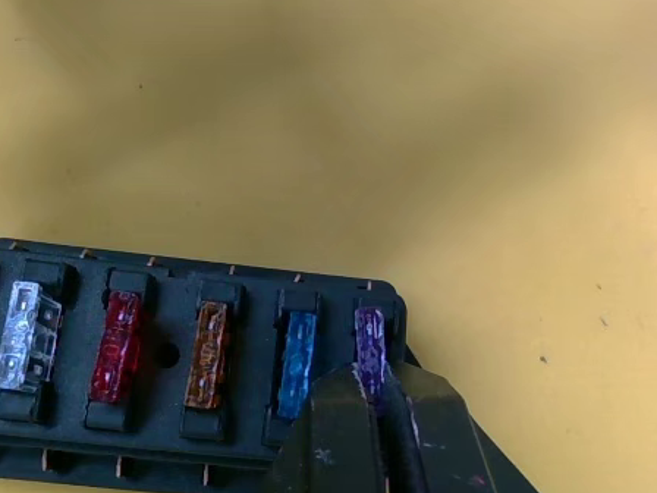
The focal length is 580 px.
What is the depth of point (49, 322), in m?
0.11
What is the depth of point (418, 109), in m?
0.16
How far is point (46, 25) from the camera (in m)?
0.16
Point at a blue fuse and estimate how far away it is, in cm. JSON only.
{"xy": [301, 326], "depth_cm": 11.7}
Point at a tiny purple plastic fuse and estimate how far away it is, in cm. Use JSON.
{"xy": [370, 319], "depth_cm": 10.9}
